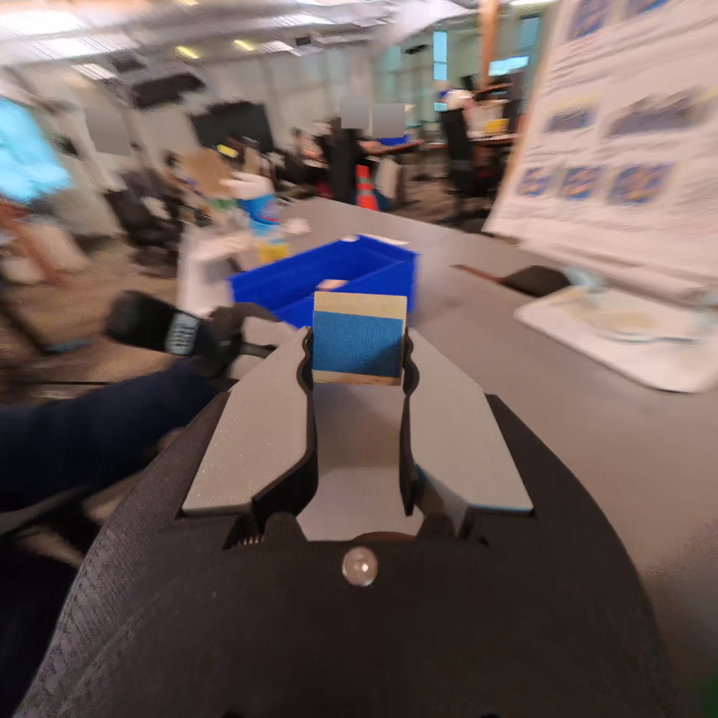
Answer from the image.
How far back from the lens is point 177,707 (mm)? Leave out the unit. 37
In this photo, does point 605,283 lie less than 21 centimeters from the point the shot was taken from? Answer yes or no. No.
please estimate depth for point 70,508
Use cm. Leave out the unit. 45.3
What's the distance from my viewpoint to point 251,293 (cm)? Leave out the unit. 58.1
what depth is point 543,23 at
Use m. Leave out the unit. 4.984
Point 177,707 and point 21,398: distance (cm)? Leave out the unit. 294.0
